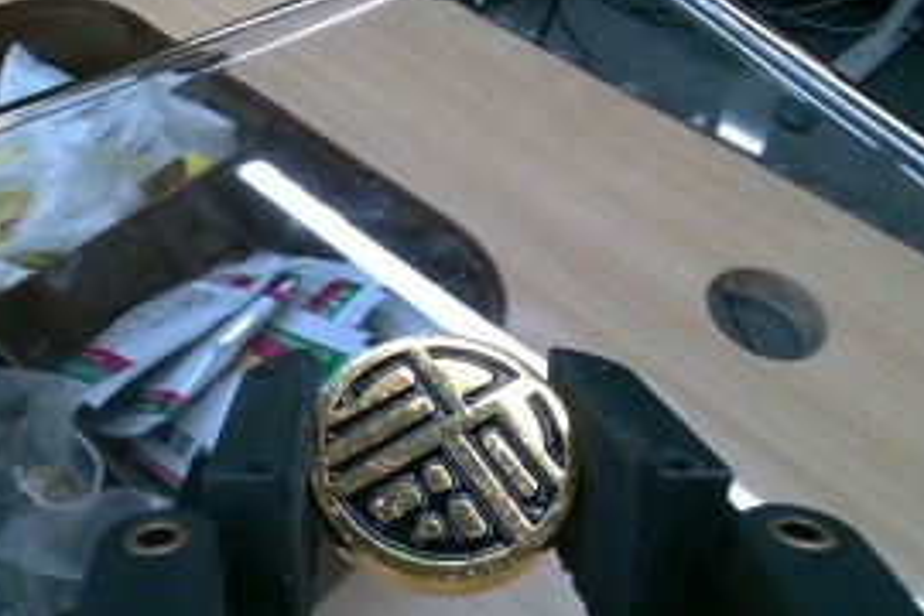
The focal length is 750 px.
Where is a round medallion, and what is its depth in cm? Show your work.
Pixel: (443, 473)
Endpoints: (443, 340), (443, 593)
Size in the image = 593 - 340 = 253 px
Actual size ≈ 2.9 cm
Distance from the camera = focal length * actual size / size in the image = 750 * 2.9 / 253 = 8.6 cm
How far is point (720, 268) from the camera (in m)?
0.32
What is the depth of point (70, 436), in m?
0.20
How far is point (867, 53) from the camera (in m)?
1.51
